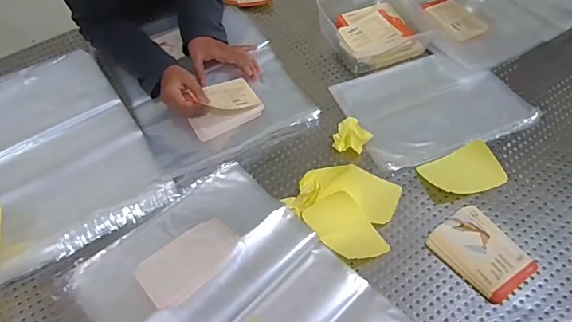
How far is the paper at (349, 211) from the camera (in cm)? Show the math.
Endpoints: (281, 200), (398, 200)
Actual size ~ 19.0 cm
Size in pixels = 398 - 281 = 117 px
Focal length ~ 450 px
Distance = focal length * actual size / size in pixels = 450 * 19.0 / 117 = 73.1 cm
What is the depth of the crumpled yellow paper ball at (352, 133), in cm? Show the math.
Endpoints: (357, 119), (336, 150)
Actual size ~ 6.6 cm
Size in pixels = sqrt((357 - 336)**2 + (150 - 119)**2) = 37 px
Distance = focal length * actual size / size in pixels = 450 * 6.6 / 37 = 80.3 cm
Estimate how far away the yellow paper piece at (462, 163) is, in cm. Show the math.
Endpoints: (428, 182), (492, 153)
Actual size ~ 11.9 cm
Size in pixels = sqrt((492 - 428)**2 + (182 - 153)**2) = 70 px
Distance = focal length * actual size / size in pixels = 450 * 11.9 / 70 = 76.5 cm
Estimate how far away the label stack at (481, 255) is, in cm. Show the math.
Endpoints: (444, 221), (516, 288)
Actual size ~ 14.9 cm
Size in pixels = sqrt((516 - 444)**2 + (288 - 221)**2) = 98 px
Distance = focal length * actual size / size in pixels = 450 * 14.9 / 98 = 68.4 cm
